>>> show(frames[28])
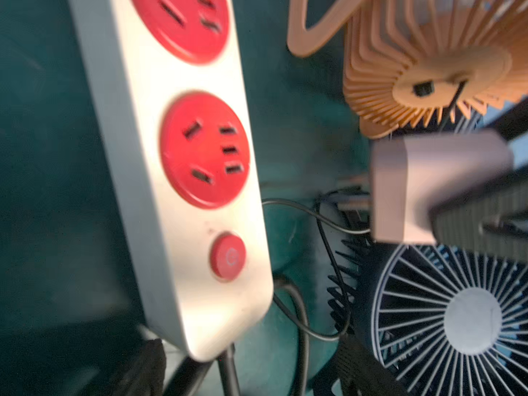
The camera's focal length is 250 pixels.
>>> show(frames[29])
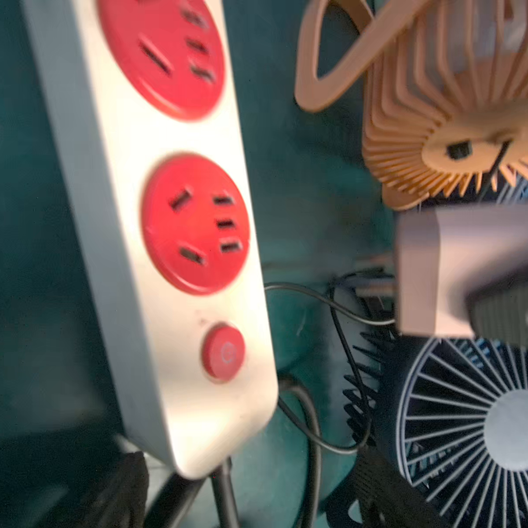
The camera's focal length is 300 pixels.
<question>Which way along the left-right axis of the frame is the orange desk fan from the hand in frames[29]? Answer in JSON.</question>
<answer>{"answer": "right"}</answer>
